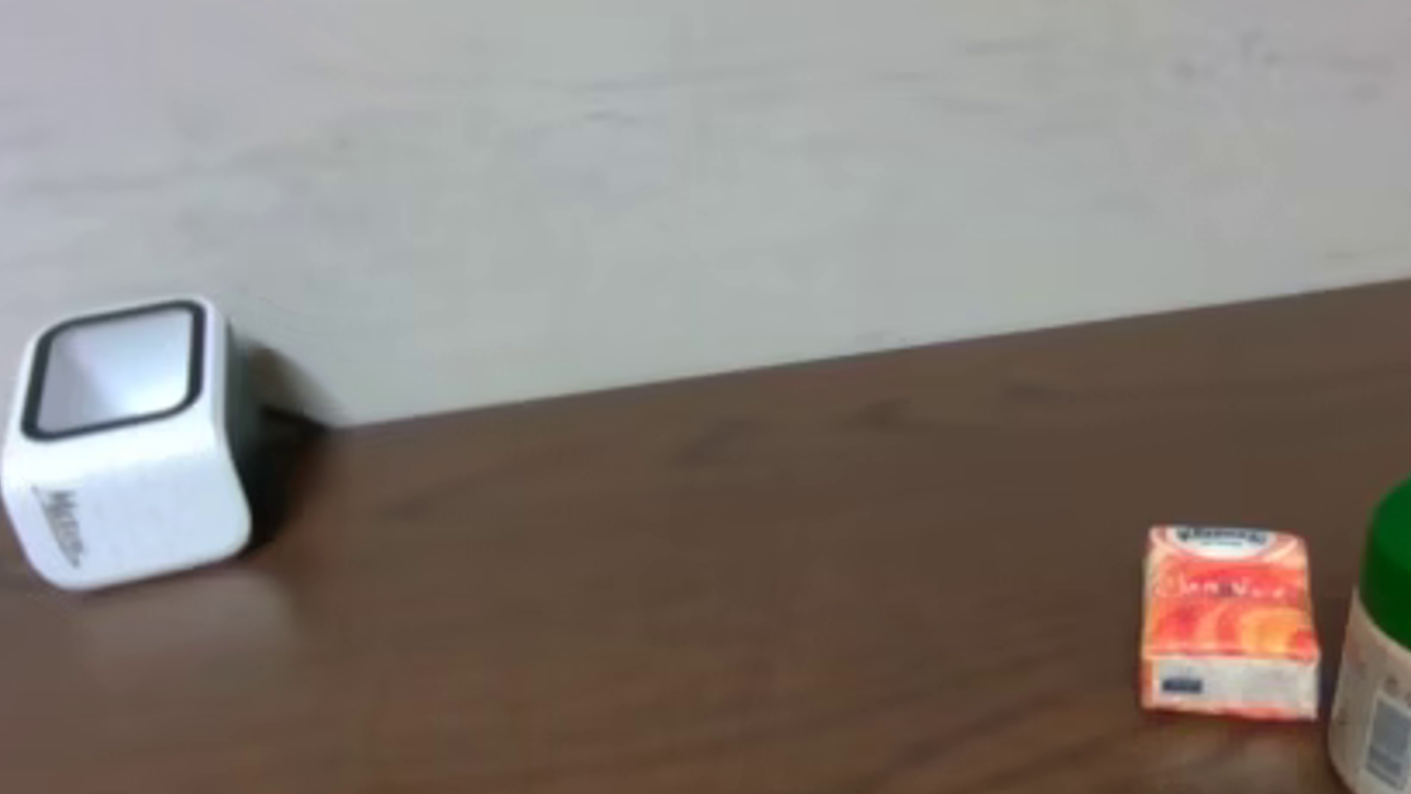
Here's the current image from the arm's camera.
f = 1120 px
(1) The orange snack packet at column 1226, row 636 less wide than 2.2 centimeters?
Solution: No.
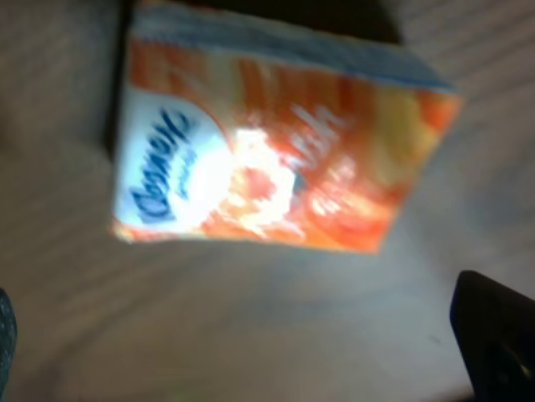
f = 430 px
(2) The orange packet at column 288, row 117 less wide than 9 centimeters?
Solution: Yes.
